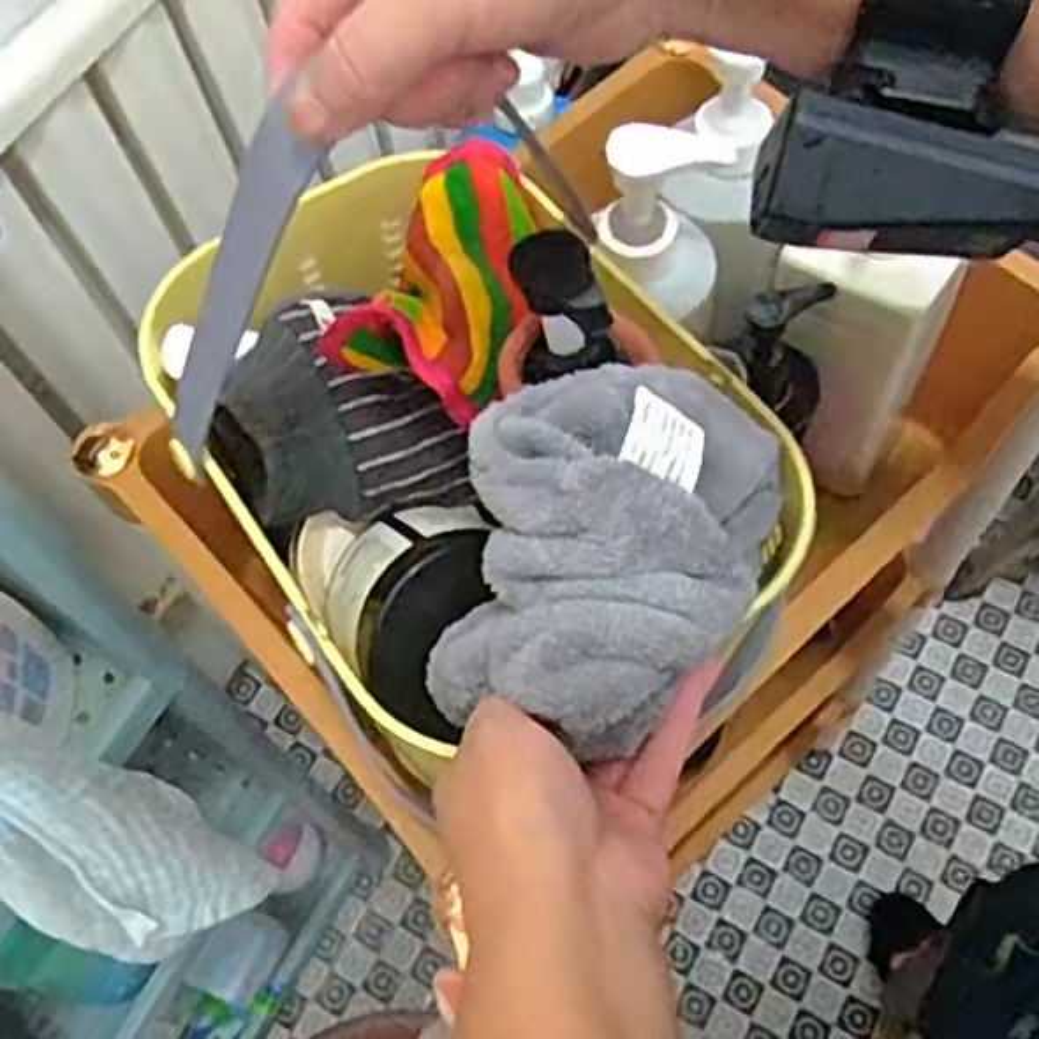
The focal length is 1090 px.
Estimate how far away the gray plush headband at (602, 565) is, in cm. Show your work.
Opposite edges: (607, 364), (607, 763)
True size: about 13.4 cm
Size in pixels = 763 - 364 = 399 px
Distance from the camera = focal length * true size / size in pixels = 1090 * 13.4 / 399 = 36.6 cm
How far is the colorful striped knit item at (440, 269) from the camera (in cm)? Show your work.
Opposite edges: (500, 146), (358, 371)
True size: about 10.7 cm
Size in pixels = sqrt((500 - 358)^2 + (371 - 146)^2) = 266 px
Distance from the camera = focal length * true size / size in pixels = 1090 * 10.7 / 266 = 43.8 cm
